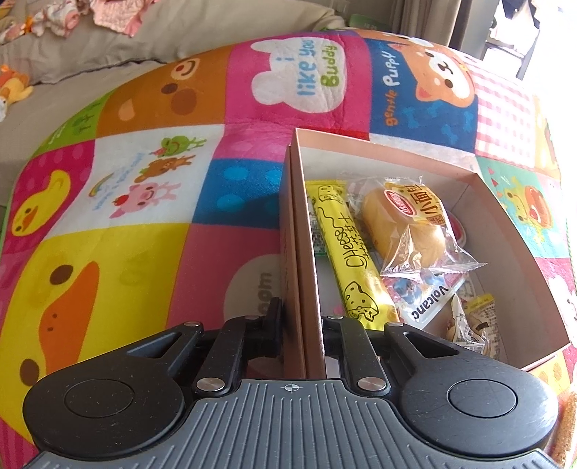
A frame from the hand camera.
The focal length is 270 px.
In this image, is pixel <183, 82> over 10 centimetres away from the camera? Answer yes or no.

yes

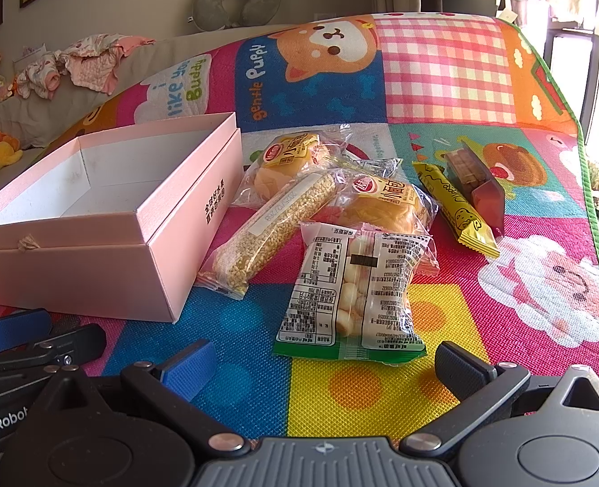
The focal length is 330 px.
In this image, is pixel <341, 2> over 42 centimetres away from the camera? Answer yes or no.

yes

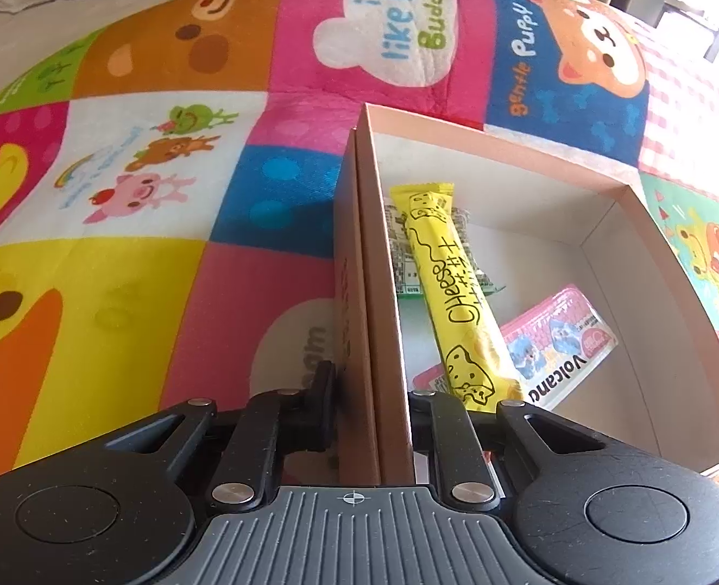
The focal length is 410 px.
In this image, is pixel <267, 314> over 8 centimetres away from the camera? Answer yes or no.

yes

